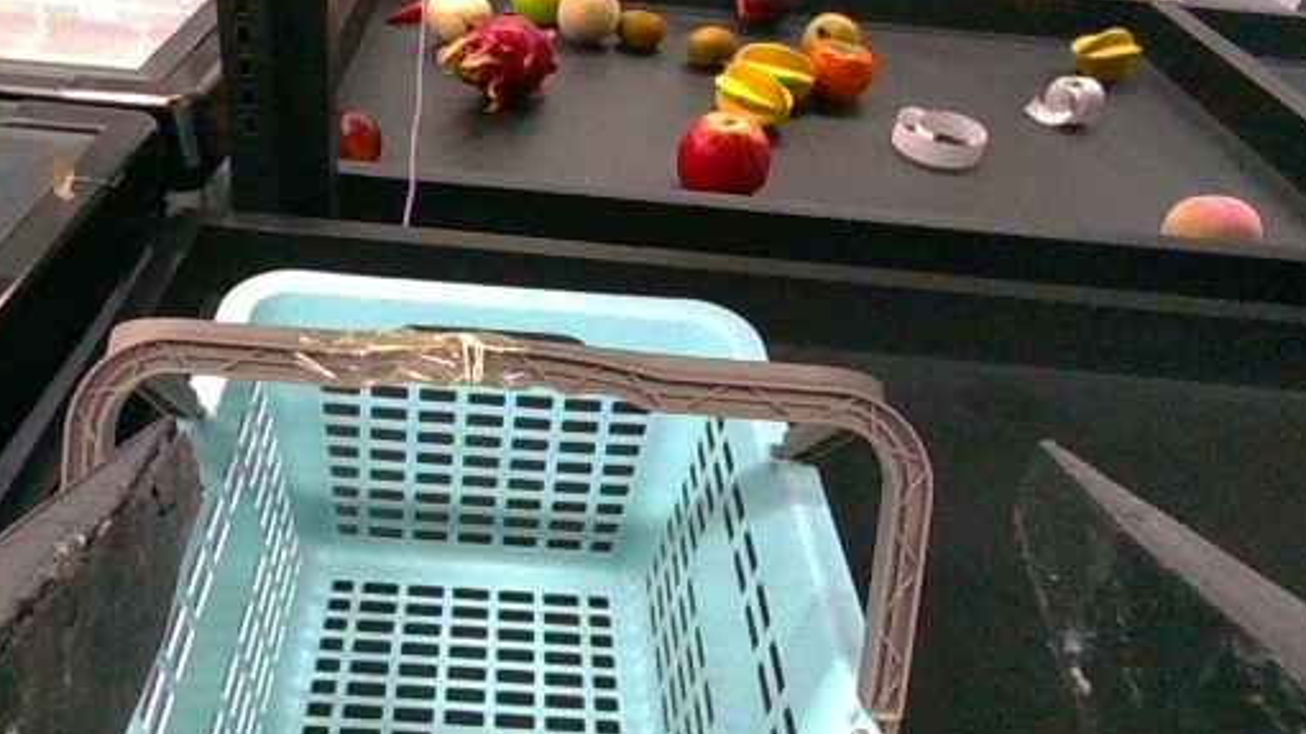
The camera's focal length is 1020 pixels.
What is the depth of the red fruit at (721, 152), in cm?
105.3
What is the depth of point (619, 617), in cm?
62.8
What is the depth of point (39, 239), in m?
0.659
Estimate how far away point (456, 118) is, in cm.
120.1
